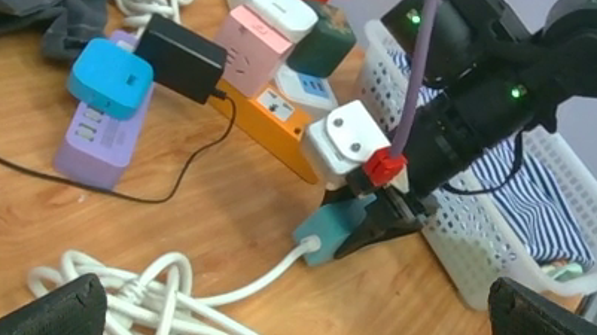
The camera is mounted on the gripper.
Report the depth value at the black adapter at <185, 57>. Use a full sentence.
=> Measured from the camera, the black adapter at <185, 57> is 0.527 meters away.
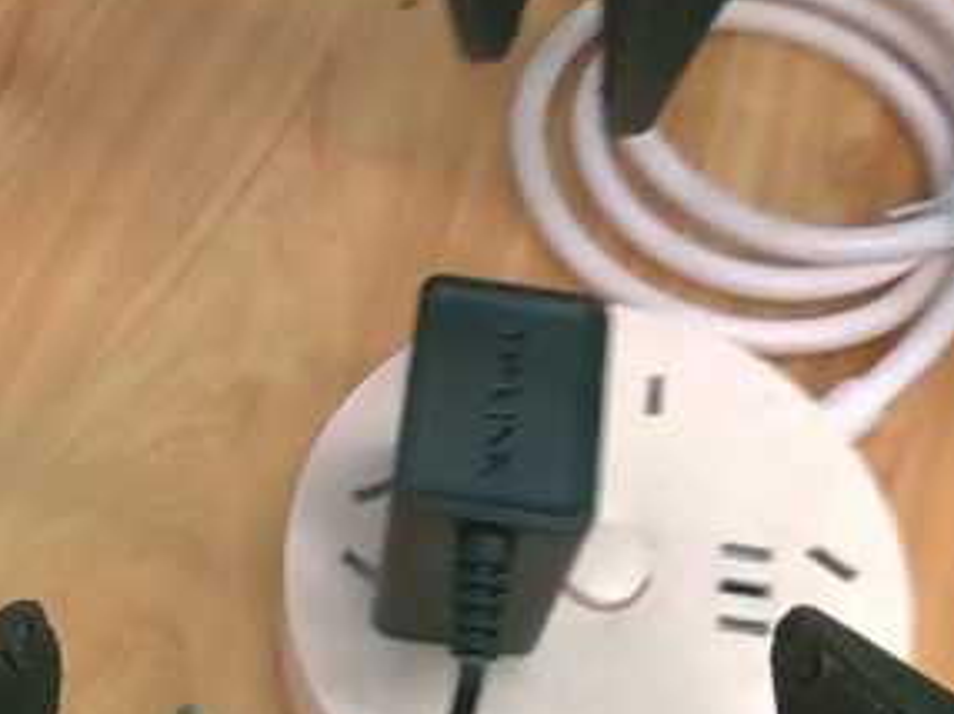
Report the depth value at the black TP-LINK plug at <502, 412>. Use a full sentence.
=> Measured from the camera, the black TP-LINK plug at <502, 412> is 0.181 meters away.
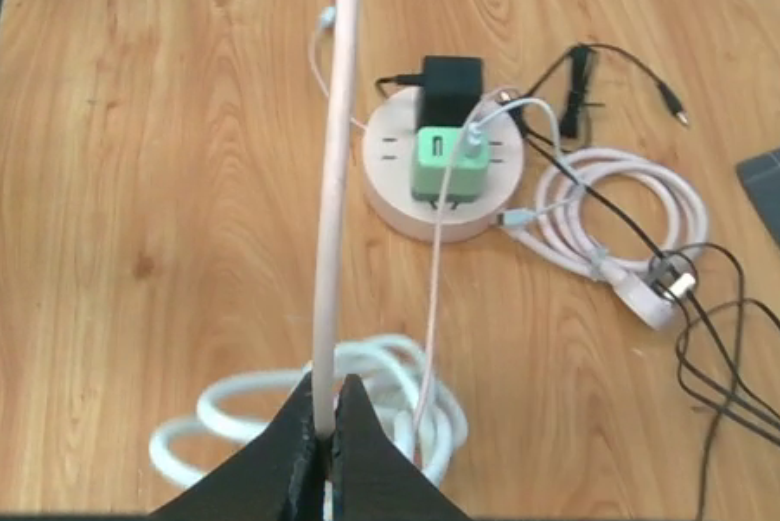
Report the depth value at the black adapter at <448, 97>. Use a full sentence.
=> Measured from the camera, the black adapter at <448, 97> is 0.420 meters away.
